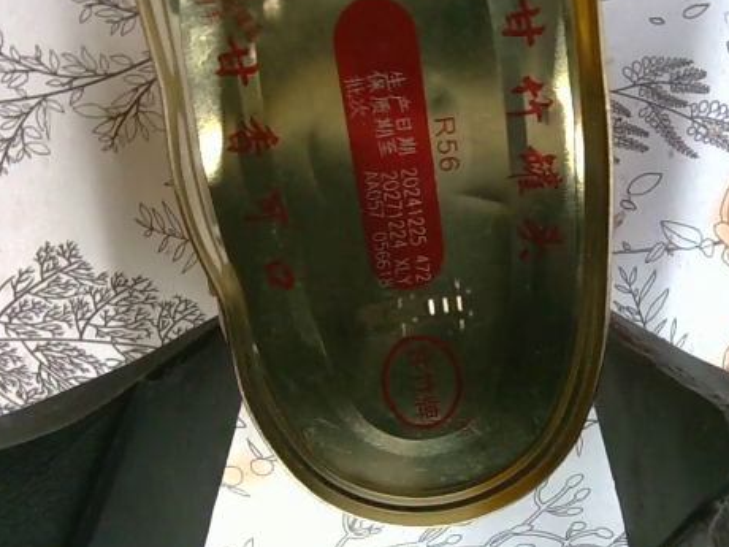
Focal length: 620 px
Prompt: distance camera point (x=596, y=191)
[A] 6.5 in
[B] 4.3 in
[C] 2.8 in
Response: B

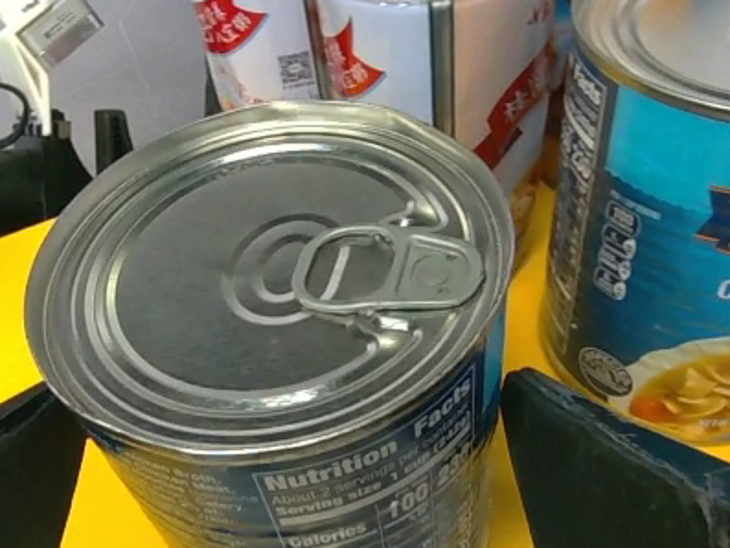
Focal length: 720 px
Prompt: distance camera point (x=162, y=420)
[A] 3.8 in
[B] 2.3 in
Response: A

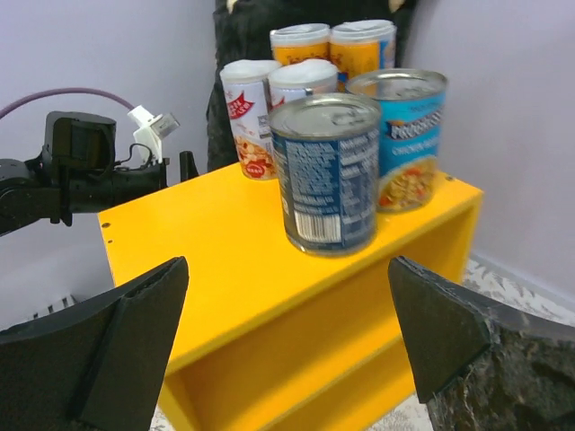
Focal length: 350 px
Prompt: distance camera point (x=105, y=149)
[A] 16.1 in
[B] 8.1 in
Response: A

